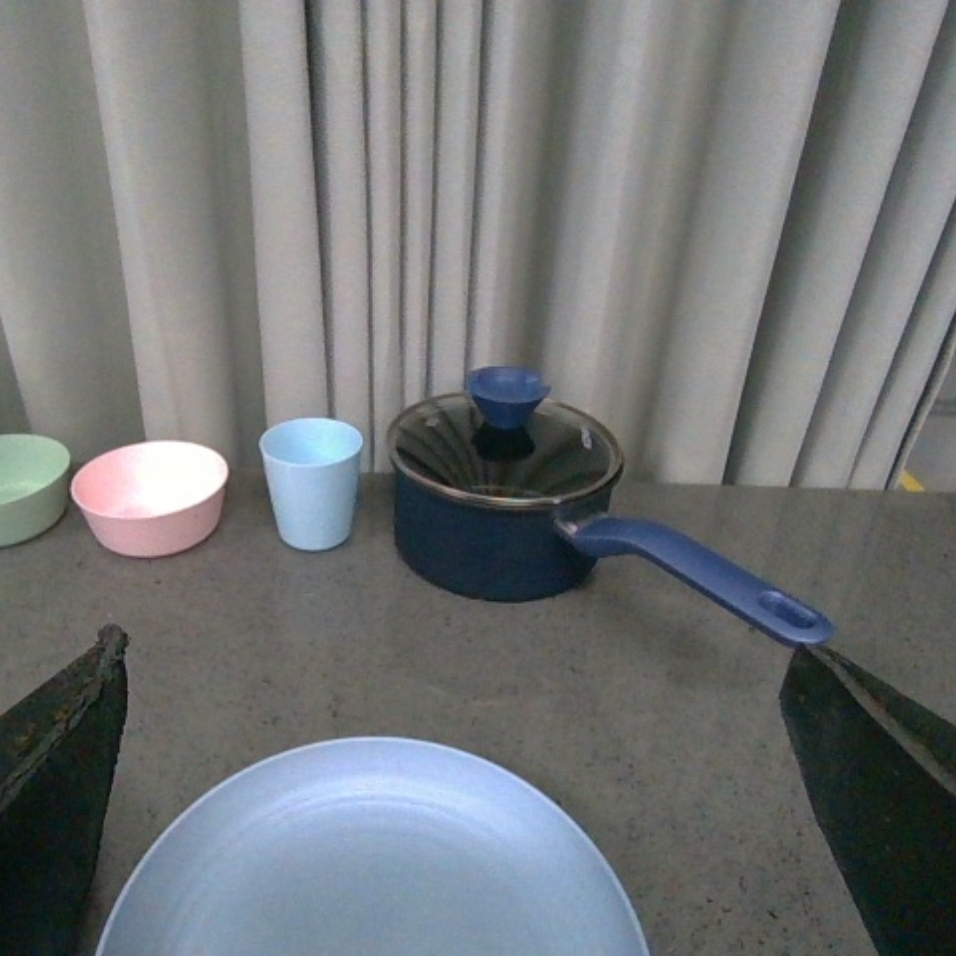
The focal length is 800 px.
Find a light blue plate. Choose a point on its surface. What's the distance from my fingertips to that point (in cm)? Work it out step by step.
Where the fingertips would meet: pixel (445, 665), depth ≈ 10.0 cm
Light blue plate: pixel (373, 857), depth ≈ 37.5 cm
Forward = object depth - fingertip depth = 37.5 - 10.0 = 27.5 cm
Right of the fingertips ≈ -1.3 cm
Down from the fingertips ≈ 15.3 cm
Straight-line distance = sqrt(forward^2 + right^2 + down^2) = sqrt(27.5^2 + (-1.3)^2 + 15.3^2) = 31.5 cm
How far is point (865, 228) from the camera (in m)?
0.57
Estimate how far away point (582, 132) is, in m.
0.57
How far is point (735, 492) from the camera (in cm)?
69.6
